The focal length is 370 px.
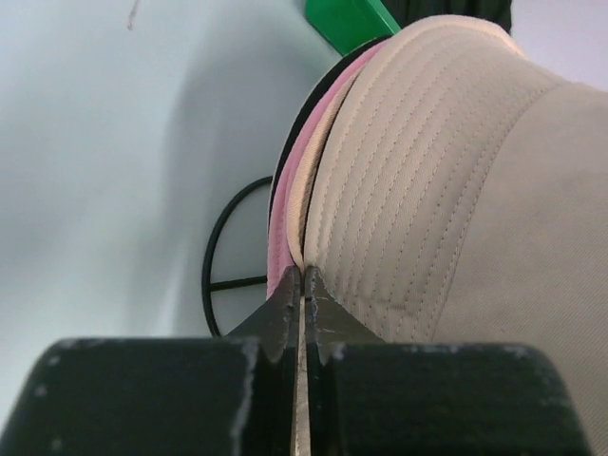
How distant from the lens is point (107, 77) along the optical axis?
0.590 feet

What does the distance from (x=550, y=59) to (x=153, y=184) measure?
0.707 m

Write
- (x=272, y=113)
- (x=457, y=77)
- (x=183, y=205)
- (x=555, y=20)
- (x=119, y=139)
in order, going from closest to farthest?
(x=457, y=77) → (x=119, y=139) → (x=183, y=205) → (x=272, y=113) → (x=555, y=20)

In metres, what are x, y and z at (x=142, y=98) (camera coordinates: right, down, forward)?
(-0.085, -0.068, 0.192)

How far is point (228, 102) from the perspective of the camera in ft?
0.766

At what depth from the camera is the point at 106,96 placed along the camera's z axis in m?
0.179

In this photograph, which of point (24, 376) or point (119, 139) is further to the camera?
point (119, 139)

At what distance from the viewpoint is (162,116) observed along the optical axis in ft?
0.658

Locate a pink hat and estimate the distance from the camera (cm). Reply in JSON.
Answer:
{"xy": [277, 237], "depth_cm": 14.1}

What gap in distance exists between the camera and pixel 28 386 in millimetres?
32

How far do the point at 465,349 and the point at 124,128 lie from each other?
0.639 feet

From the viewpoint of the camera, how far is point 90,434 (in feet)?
0.096

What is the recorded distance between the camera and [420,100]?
130 mm

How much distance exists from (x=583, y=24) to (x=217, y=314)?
675 mm

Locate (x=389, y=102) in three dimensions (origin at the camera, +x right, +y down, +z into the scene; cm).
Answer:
(3.0, -4.5, 13.1)

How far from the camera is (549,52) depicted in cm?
61.0

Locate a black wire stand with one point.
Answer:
(207, 257)

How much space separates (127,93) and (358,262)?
147 mm

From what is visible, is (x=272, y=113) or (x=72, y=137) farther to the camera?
(x=272, y=113)
